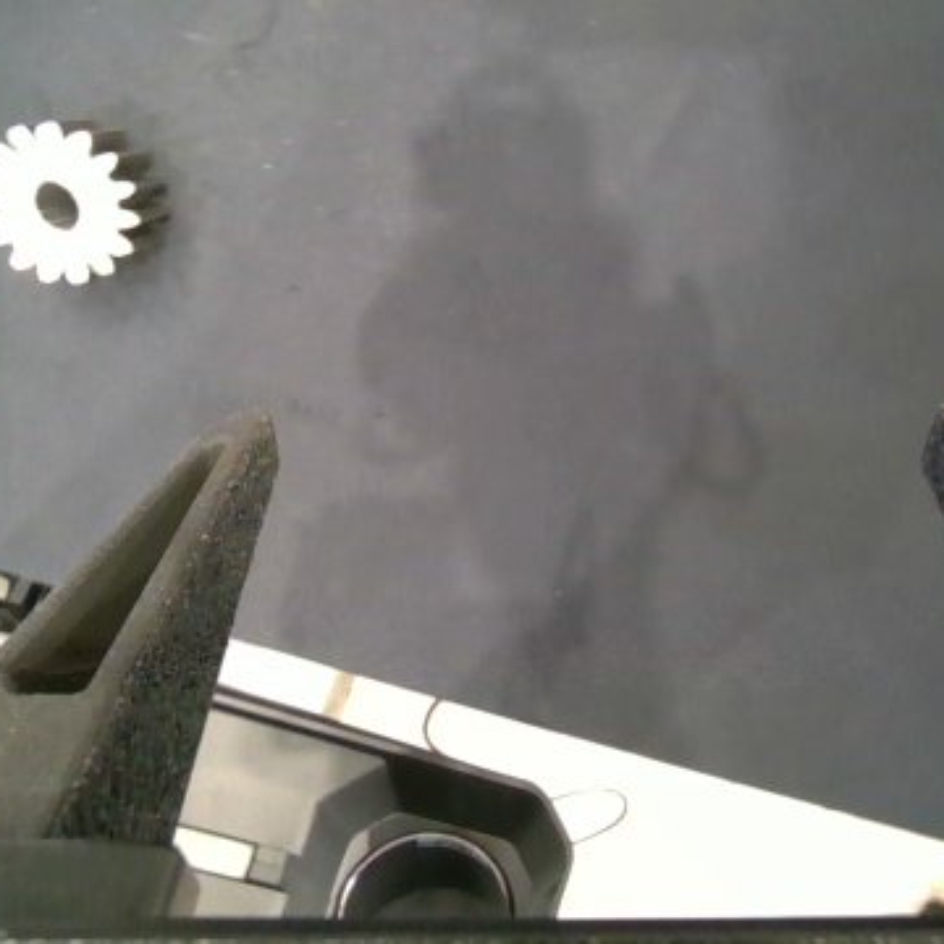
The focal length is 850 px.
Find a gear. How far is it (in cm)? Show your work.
Position in the image: (72, 208)
Edges: (5, 244), (125, 152)
Apparent size = sqrt((125 - 5)^2 + (244 - 152)^2) = 151 px
True size: about 5.0 cm
Depth = focal length * true size / apparent size = 850 * 5.0 / 151 = 28.1 cm
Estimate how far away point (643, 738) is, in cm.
39.7
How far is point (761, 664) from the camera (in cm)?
38.0
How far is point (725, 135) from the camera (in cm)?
29.3
